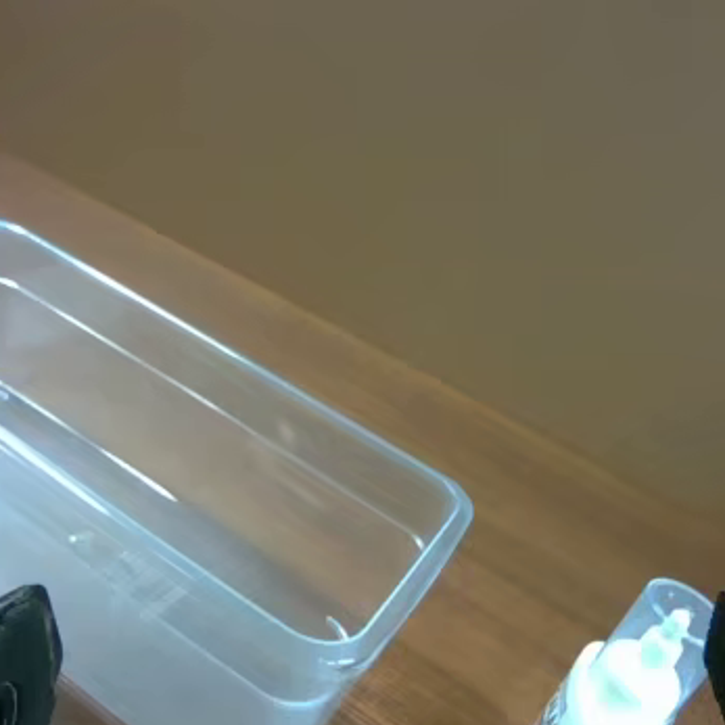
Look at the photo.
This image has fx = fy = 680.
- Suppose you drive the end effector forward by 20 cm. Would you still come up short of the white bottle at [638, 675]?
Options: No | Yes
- No
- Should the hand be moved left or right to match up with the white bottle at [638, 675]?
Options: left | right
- right
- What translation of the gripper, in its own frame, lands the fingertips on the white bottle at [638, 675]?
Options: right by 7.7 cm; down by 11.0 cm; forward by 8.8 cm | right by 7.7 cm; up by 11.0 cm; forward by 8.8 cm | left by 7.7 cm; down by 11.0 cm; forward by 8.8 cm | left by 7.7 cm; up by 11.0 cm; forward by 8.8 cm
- right by 7.7 cm; down by 11.0 cm; forward by 8.8 cm
